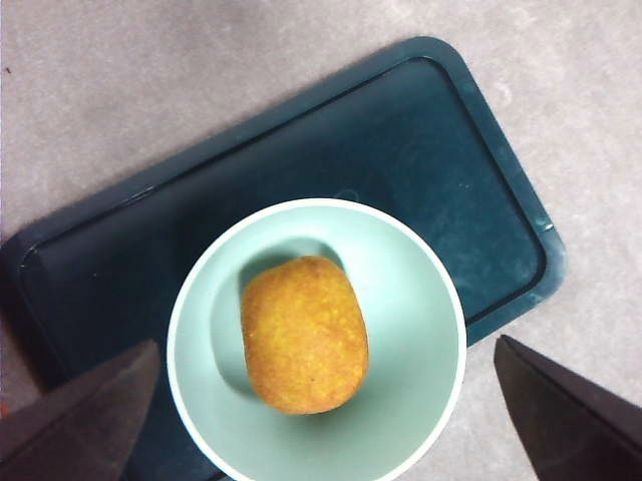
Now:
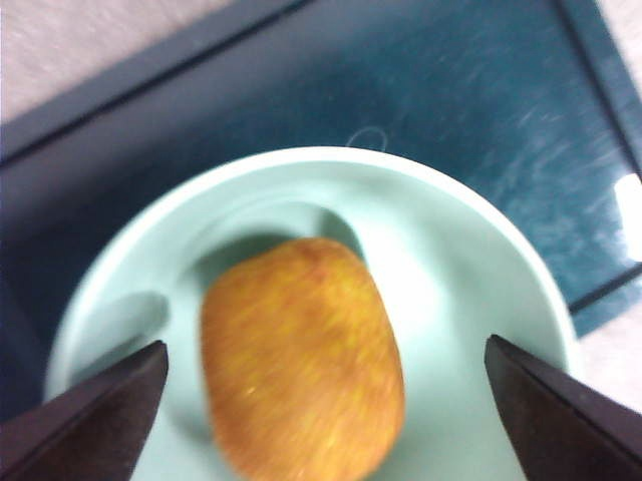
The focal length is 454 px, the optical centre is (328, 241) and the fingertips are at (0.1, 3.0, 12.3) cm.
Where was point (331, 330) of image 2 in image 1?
[323, 305]
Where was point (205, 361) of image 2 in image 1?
[244, 328]
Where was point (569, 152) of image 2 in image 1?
[478, 207]
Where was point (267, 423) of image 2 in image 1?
[283, 362]
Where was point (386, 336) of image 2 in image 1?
[357, 312]
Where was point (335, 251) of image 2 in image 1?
[325, 261]
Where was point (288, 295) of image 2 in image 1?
[297, 284]
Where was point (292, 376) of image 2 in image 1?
[299, 332]
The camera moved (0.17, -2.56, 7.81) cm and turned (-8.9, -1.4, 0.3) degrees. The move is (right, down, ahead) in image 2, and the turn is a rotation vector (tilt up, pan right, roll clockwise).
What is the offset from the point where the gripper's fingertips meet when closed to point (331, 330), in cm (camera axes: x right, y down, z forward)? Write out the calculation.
Match in image 1: (323, 305)
Lens distortion: small
Without the rotation = (323, 305) rotated by (8.9, 1.4, -0.3) degrees = (334, 234)
Parallax in y = 234 - 330 = -96 px
Pixels from centre = 234 - 241 = -7 px
Depth = (focal length * move down - pixels from centre * move ahead) / parallax = (454 * (-2.56) - (-7) * 7.81) / (-96) = (-1162.24 - (-54.67)) / (-96) = -1107.57 / (-96) = 11.5 cm
Right of the camera = (x - centre x) * depth / focal length = (331 - 328) * 11.5 / 454 = 0.1 cm
Down from the camera = (y - centre y) * depth / focal length = (330 - 241) * 11.5 / 454 = 2.3 cm
From the fingertips = (right, down, depth) - fingertips = (0.1, 2.3, 11.5) - (0.1, 3.0, 12.3) = (0.0, -0.7, -0.8) cm
Between the fingers? yes
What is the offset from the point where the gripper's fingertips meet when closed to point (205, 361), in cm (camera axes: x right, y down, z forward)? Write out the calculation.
Match in image 1: (244, 328)
Lens distortion: small
Without the rotation = (244, 328) rotated by (8.9, 1.4, -0.3) degrees = (257, 257)
Parallax in y = 257 - 361 = -104 px
Pixels from centre = 257 - 241 = 16 px
Depth = (focal length * move down - pixels from centre * move ahead) / parallax = (454 * (-2.56) - 16 * 7.81) / (-104) = (-1162.24 - 124.96) / (-104) = -1287.2 / (-104) = 12.4 cm
Right of the camera = (x - centre x) * depth / focal length = (205 - 328) * 12.4 / 454 = -3.4 cm
Down from the camera = (y - centre y) * depth / focal length = (361 - 241) * 12.4 / 454 = 3.3 cm
From the fingertips = (right, down, depth) - fingertips = (-3.4, 3.3, 12.4) - (0.1, 3.0, 12.3) = (-3.5, 0.3, 0.1) cm
Between the fingers? maybe
